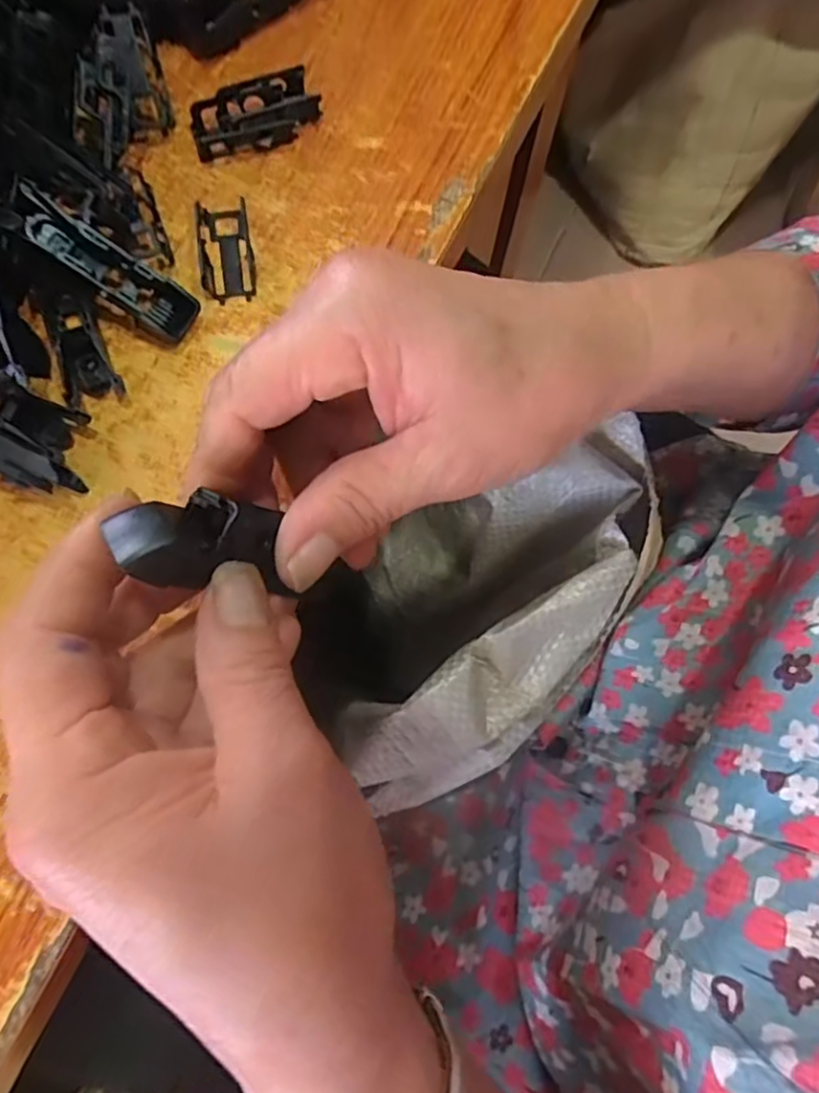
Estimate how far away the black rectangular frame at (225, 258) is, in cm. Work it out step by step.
Endpoints: (239, 200), (251, 301)
Physical size ~ 4.0 cm
Apparent size = sqrt((251 - 239)**2 + (301 - 200)**2) = 102 px
Focal length ~ 650 px
Depth = focal length * physical size / apparent size = 650 * 4.0 / 102 = 25.5 cm
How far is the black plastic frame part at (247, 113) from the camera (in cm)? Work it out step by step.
Endpoints: (192, 134), (321, 97)
Physical size ~ 5.5 cm
Apparent size = sqrt((321 - 192)**2 + (134 - 97)**2) = 134 px
Depth = focal length * physical size / apparent size = 650 * 5.5 / 134 = 26.7 cm
